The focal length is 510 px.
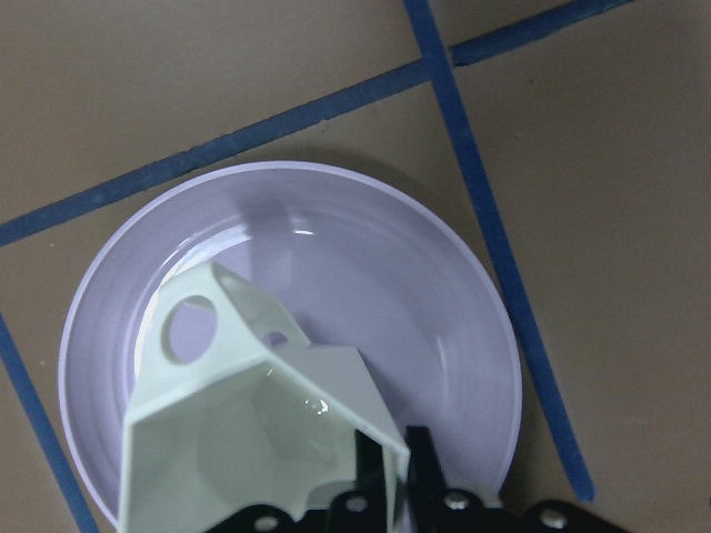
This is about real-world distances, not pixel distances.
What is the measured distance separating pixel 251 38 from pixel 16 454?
0.765 feet

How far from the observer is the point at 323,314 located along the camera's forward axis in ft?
0.772

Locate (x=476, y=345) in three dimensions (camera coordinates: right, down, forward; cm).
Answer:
(5.0, 3.5, 22.4)

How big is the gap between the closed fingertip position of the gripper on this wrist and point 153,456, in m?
0.078

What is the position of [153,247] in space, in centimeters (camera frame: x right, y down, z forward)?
(-9.0, -0.8, 22.4)

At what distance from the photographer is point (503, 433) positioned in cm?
21.9

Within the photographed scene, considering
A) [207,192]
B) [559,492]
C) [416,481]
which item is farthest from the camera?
[559,492]

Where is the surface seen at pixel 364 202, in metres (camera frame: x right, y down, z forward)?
(0.002, -0.027, 0.216)

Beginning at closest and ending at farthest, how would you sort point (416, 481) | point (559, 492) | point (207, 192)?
point (416, 481), point (207, 192), point (559, 492)

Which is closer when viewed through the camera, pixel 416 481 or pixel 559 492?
pixel 416 481

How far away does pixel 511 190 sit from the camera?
0.748 ft

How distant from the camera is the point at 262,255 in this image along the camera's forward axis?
9.16 inches

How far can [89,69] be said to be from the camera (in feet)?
0.754

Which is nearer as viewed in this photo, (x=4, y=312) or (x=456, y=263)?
(x=456, y=263)

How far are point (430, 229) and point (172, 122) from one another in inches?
4.92

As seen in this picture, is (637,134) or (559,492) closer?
(637,134)

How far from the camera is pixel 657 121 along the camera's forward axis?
22.2 centimetres

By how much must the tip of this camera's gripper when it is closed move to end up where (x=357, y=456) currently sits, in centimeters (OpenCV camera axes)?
(-1.3, -0.7, -2.3)

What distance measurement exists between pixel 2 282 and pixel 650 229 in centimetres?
30.1

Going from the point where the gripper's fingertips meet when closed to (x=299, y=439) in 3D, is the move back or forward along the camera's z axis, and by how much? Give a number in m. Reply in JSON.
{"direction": "forward", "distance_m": 0.068}

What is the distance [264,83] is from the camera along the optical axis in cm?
22.7

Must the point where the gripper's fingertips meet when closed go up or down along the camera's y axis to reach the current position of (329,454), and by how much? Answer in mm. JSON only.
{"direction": "down", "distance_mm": 23}

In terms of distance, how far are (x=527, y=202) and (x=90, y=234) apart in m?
0.201

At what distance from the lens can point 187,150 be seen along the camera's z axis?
23.3cm

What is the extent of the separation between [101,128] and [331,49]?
110 mm

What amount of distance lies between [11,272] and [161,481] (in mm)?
146

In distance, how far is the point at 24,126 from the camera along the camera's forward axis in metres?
0.234
